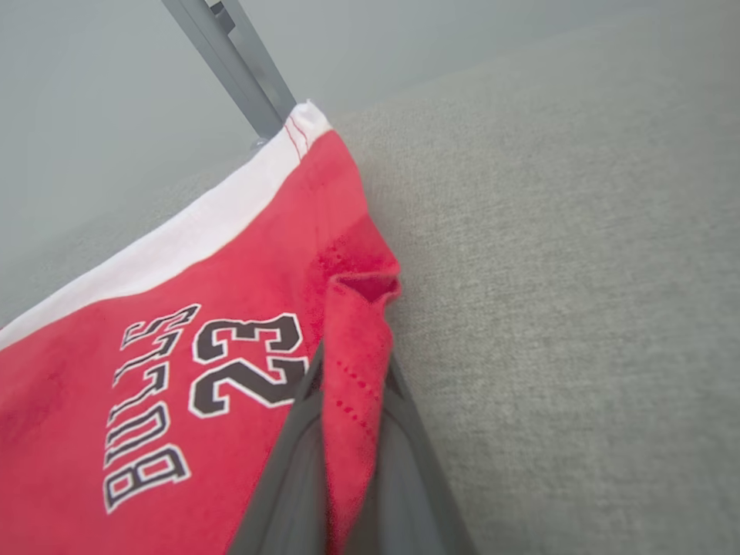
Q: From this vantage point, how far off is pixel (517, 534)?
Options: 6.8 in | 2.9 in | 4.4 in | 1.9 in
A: 2.9 in
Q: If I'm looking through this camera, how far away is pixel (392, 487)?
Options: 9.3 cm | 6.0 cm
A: 6.0 cm
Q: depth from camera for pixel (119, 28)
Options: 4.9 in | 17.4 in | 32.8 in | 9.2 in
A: 17.4 in
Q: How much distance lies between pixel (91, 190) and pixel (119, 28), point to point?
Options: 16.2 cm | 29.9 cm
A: 29.9 cm
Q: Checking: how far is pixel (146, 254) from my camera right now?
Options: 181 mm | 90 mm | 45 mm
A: 181 mm
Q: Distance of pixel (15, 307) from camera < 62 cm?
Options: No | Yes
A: Yes
